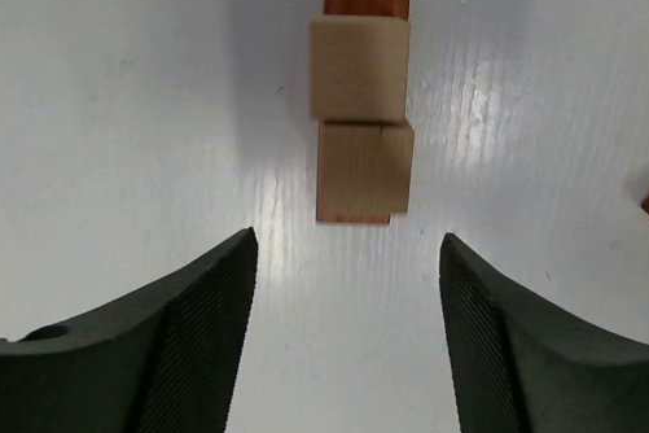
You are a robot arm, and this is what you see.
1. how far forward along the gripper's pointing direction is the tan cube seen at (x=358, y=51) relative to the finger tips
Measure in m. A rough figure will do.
The tan cube seen at (x=358, y=51) is 0.04 meters ahead.
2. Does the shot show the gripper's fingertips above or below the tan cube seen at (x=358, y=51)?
In the shot, the gripper's fingertips are below the tan cube seen at (x=358, y=51).
